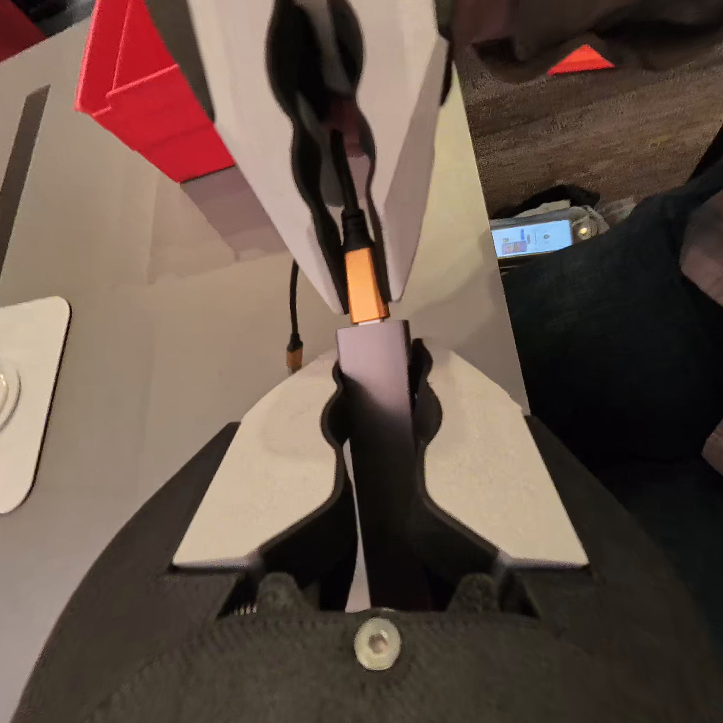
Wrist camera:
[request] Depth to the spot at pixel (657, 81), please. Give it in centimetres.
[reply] 105.7
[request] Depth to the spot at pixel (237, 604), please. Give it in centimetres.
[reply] 5.9
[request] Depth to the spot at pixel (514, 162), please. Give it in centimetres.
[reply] 112.0
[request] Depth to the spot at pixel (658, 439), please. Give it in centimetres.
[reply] 27.5
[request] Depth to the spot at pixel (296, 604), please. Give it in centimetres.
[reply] 5.5
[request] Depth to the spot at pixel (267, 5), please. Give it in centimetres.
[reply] 10.6
